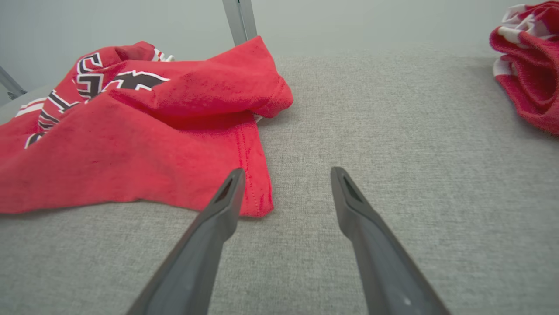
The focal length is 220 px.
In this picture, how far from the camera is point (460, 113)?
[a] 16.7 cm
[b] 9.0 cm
a
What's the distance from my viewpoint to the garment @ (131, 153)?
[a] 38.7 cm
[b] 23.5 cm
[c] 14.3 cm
c
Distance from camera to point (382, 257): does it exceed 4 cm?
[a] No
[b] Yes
b
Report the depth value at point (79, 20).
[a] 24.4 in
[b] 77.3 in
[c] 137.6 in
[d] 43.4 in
a
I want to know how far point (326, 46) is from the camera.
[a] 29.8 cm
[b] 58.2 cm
b
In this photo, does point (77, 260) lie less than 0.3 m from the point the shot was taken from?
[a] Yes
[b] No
a
